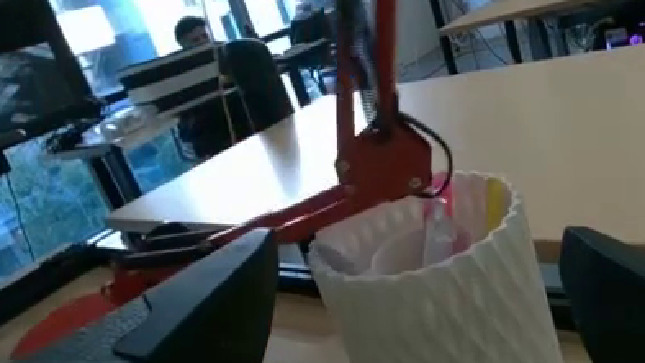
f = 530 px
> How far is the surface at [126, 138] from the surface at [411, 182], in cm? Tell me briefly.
Going straight from the surface at [126, 138] to the surface at [411, 182] covers 212 centimetres.
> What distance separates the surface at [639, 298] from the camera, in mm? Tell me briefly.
The distance from the camera to the surface at [639, 298] is 76 millimetres.
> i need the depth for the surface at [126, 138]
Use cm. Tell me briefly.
The depth of the surface at [126, 138] is 221 centimetres.
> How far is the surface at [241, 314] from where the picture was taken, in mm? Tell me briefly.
The depth of the surface at [241, 314] is 87 millimetres.
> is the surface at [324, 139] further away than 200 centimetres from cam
No.
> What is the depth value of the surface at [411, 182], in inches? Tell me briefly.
The range from the camera to the surface at [411, 182] is 11 inches.
